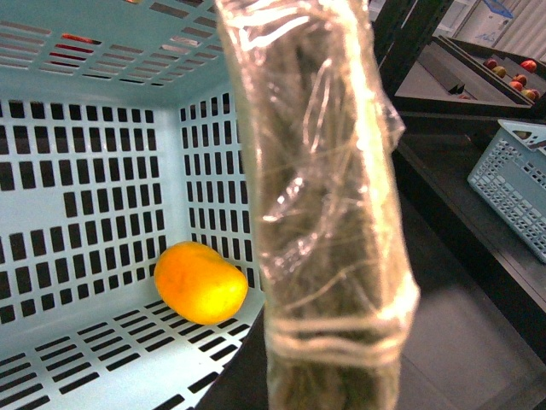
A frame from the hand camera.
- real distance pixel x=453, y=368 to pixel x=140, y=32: 655 mm
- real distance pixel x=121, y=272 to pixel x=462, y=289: 713 mm
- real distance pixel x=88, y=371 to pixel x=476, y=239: 791 mm
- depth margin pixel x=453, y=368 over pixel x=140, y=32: 374 mm
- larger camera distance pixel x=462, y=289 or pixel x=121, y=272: Pixel x=462, y=289
